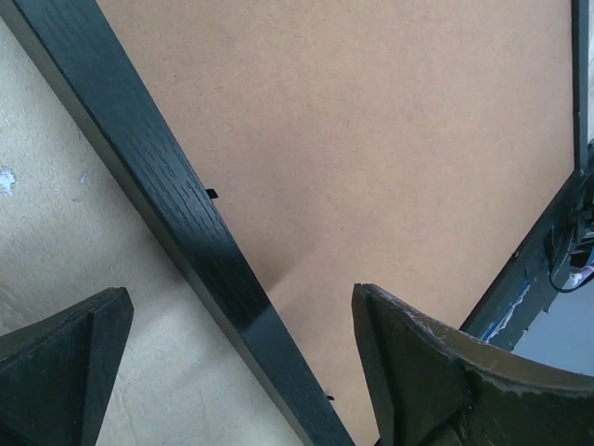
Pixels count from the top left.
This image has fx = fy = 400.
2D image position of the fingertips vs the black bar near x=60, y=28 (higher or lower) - Lower
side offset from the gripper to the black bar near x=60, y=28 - Left 4.4 centimetres
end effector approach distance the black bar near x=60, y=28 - 2.4 centimetres
